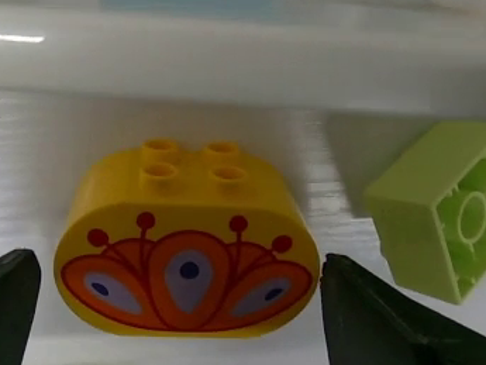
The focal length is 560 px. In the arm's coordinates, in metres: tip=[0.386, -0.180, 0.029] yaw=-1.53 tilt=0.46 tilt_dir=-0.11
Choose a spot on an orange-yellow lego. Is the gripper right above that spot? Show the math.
Orange-yellow lego: pixel (189, 257)
Where the gripper would land: (170, 265)
Error right in the image: about 0.005 m
Error up in the image: about 0.013 m
Image right, in the arm's axes = (cos(yaw), sin(yaw)) = (cos(-1.53), sin(-1.53)) = (0.041, -0.999)
Image up, in the arm's axes = (-sin(yaw), cos(yaw)) = (0.999, 0.041)
Move = error right * image right + error up * image up = 0.005 * (0.041, -0.999) + 0.013 * (0.999, 0.041) = (0.013, -0.004) m
New position = tip + move = (0.386, -0.180) + (0.013, -0.004) = (0.399, -0.184) m
Length of the move = sqrt(0.013^2 + (-0.004)^2) = 0.014 m
Lined up (within 0.02 m)? 0.014 < 0.02, so yes
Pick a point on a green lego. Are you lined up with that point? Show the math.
Green lego: pixel (459, 206)
Where the gripper would land: (170, 265)
Error right in the image: about 0.069 m
Error up in the image: about 0.022 m
Image right, in the arm's axes = (cos(yaw), sin(yaw)) = (cos(-1.53), sin(-1.53)) = (0.041, -0.999)
Image up, in the arm's axes = (-sin(yaw), cos(yaw)) = (0.999, 0.041)
Move = error right * image right + error up * image up = 0.069 * (0.041, -0.999) + 0.022 * (0.999, 0.041) = (0.025, -0.068) m
New position = tip + move = (0.386, -0.180) + (0.025, -0.068) = (0.411, -0.248) m
Length of the move = sqrt(0.025^2 + (-0.068)^2) = 0.072 m
Lined up (within 0.02 m)? 0.072 >= 0.02, so no
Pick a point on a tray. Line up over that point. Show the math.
Tray: pixel (166, 45)
Where the gripper would land: (170, 265)
Error right in the image: about -0.002 m
Error up in the image: about 0.070 m
Image right, in the arm's axes = (cos(yaw), sin(yaw)) = (cos(-1.53), sin(-1.53)) = (0.041, -0.999)
Image up, in the arm's axes = (-sin(yaw), cos(yaw)) = (0.999, 0.041)
Move = error right * image right + error up * image up = -0.002 * (0.041, -0.999) + 0.070 * (0.999, 0.041) = (0.070, 0.005) m
New position = tip + move = (0.386, -0.180) + (0.070, 0.005) = (0.456, -0.175) m
Length of the move = sqrt(0.070^2 + 0.005^2) = 0.070 m
Already lined up (within 0.02 m)? 0.070 >= 0.02, so no
